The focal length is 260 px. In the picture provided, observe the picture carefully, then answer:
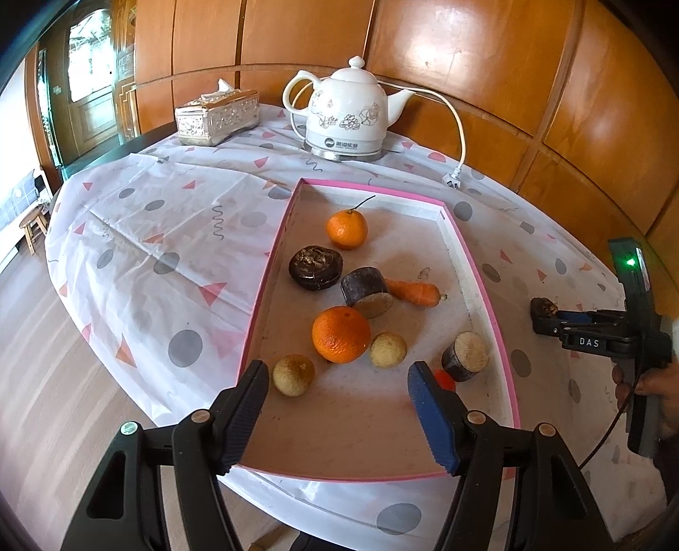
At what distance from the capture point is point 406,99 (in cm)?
35.5

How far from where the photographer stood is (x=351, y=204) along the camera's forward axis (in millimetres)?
312

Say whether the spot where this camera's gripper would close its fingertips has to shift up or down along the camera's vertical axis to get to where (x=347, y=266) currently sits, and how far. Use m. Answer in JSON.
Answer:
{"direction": "up", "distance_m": 0.062}

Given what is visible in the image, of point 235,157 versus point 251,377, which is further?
point 235,157

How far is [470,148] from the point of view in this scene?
0.423 metres

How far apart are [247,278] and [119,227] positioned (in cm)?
22.4

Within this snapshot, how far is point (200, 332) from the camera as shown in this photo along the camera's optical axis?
18.2 cm

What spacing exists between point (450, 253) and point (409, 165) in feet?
0.863

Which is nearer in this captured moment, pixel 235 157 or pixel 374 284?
pixel 374 284

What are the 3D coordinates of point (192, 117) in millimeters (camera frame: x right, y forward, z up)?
(-293, 373, 359)

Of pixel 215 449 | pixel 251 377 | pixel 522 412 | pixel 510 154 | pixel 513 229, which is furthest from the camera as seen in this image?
pixel 510 154

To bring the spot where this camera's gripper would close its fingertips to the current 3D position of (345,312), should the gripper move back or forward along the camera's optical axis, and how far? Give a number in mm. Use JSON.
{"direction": "forward", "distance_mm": 39}

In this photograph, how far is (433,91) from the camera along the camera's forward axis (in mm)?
356

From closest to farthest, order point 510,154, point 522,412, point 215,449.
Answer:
1. point 215,449
2. point 522,412
3. point 510,154

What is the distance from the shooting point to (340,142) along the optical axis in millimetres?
387

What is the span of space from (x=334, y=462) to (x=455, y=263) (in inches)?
8.98

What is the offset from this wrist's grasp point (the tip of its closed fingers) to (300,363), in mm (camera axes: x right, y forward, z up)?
(-22, 25, -7)

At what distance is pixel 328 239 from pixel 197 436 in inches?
9.01

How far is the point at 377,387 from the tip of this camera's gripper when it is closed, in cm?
6.0

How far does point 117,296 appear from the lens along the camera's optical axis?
18.9 cm

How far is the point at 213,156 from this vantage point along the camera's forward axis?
1.260 ft

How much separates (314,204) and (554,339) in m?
0.342

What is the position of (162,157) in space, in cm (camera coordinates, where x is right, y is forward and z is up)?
(-35.2, 38.4, 27.8)

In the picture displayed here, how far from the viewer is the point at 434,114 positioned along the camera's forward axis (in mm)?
408

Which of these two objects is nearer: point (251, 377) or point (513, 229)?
point (251, 377)

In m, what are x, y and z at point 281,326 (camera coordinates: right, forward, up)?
(-0.042, 0.194, -0.024)

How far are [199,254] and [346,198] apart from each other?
18.5 centimetres
